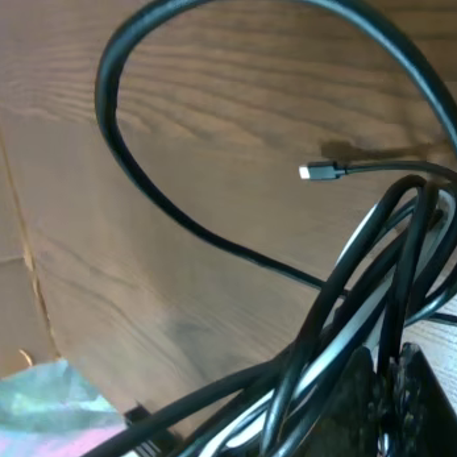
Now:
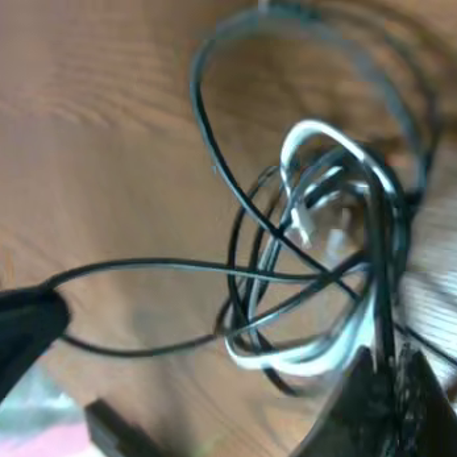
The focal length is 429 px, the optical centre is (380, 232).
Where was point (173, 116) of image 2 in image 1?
[220, 120]
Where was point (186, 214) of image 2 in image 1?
[233, 222]
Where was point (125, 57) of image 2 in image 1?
[169, 59]
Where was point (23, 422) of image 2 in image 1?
[61, 423]
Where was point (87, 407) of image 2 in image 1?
[127, 413]
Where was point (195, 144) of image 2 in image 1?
[245, 149]
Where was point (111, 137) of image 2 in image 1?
[152, 142]
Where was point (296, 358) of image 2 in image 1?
hidden
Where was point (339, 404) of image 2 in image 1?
on the gripper
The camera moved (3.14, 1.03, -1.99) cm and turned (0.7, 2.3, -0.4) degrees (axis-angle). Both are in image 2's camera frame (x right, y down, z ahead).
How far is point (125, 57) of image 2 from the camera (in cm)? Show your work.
Same point in image 1: (169, 59)
Lens distortion: small
Corrected for the turn = (169, 59) rotated by (-0.7, -2.3, 0.4) degrees = (150, 60)
Parallax in x = 150 − 125 = 25 px
Pixels from centre = 150 − 380 = -230 px
Depth = (focal length × move right − pixels from centre × move ahead) / parallax = (429 × 3.14 − (-230) × (-1.99)) / 25 = (1347.06 − 457.7) / 25 = 889.36 / 25 = 35.6 cm
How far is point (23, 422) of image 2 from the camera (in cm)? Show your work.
Same point in image 1: (61, 423)
Lens distortion: too large to triangulate
Depth ≈ 85.4 cm
